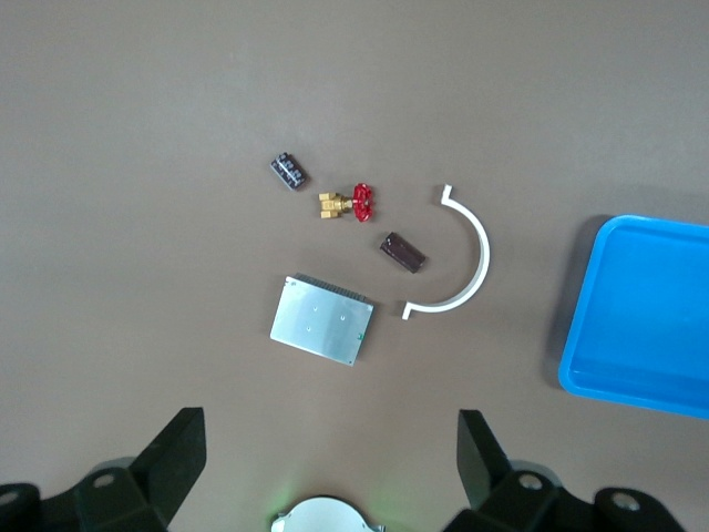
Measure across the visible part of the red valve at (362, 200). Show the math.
Physical span ≈ 5.0 cm
Edge pixels: (362, 183), (362, 221)
Span in pixels = 221 − 183 = 38 px
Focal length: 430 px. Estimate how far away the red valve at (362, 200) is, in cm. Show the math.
Distance = focal length × physical span / span in pixels = 430 × 5.0 / 38 = 56.6 cm
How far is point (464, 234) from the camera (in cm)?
60.9
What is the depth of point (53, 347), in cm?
71.2
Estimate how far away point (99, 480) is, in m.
0.104
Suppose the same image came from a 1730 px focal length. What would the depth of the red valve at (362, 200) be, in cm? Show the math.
Distance = focal length × physical span / span in pixels = 1730 × 5.0 / 38 = 227.6 cm
